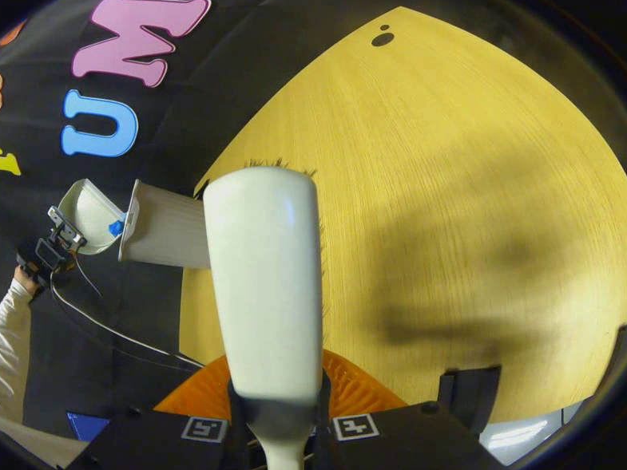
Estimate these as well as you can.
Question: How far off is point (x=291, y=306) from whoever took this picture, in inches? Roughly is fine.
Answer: 3

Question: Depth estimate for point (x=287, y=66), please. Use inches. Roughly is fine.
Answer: 23

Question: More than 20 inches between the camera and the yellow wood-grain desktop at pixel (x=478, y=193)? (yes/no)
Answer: no

